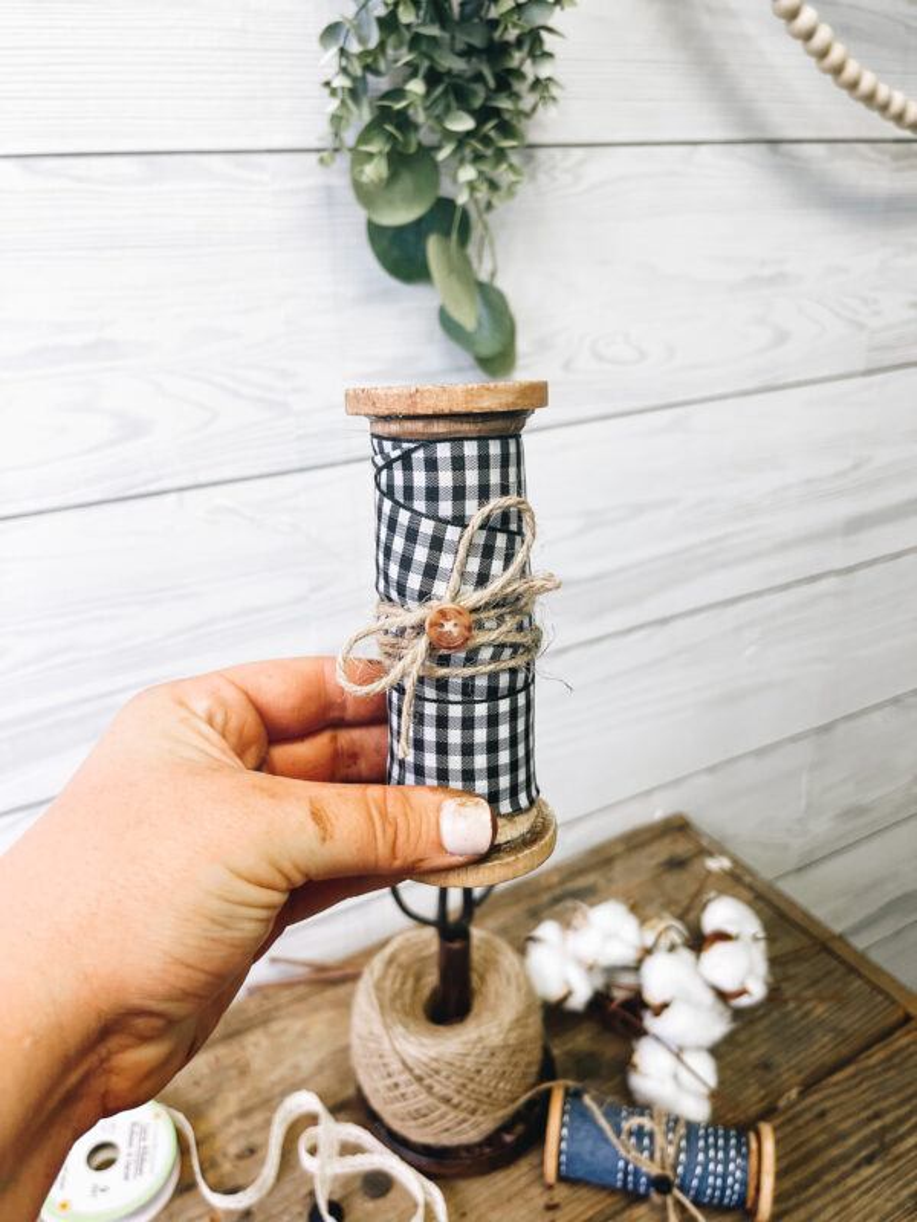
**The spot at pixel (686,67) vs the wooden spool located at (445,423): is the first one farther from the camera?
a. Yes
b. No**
a

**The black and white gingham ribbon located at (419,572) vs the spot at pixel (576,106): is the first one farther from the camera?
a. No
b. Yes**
a

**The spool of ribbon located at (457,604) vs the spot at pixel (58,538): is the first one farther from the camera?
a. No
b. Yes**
a

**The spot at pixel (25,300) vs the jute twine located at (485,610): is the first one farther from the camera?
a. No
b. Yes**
b

